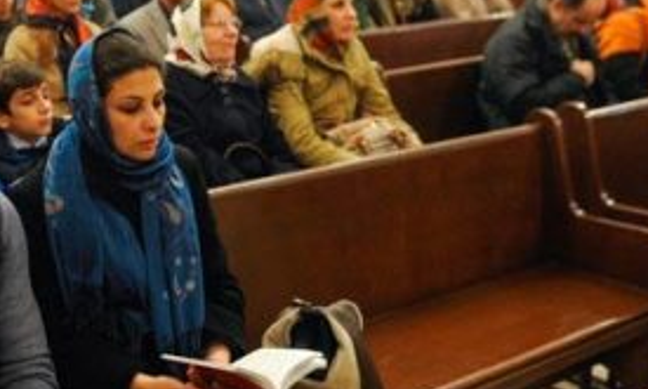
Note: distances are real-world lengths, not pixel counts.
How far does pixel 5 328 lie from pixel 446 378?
1228 mm

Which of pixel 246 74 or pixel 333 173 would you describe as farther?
pixel 246 74

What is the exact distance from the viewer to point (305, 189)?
3.23 m

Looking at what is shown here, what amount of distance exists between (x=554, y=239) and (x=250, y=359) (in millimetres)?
1796

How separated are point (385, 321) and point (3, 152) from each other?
45.7 inches

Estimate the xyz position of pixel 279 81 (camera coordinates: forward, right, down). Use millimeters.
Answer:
(4181, -155, -389)

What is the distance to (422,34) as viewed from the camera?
6.18m

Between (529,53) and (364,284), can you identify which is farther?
(529,53)

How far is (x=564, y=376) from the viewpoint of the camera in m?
3.31

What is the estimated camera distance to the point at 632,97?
5.37 metres

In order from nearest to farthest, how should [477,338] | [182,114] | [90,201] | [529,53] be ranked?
1. [90,201]
2. [477,338]
3. [182,114]
4. [529,53]

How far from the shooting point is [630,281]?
3705mm

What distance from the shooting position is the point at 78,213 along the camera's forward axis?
2.31 metres

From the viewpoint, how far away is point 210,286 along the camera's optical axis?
8.49 ft

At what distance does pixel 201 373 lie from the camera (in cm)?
226

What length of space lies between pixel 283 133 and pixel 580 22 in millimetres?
1420

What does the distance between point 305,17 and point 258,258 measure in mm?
1339

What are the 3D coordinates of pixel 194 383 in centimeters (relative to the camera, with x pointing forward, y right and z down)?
(229, -25, 36)

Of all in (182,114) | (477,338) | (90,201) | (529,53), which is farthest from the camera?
(529,53)

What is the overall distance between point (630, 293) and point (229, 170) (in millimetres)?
1255

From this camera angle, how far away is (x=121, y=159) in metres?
2.35

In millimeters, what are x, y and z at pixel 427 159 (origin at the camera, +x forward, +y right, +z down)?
(3545, 293, -101)
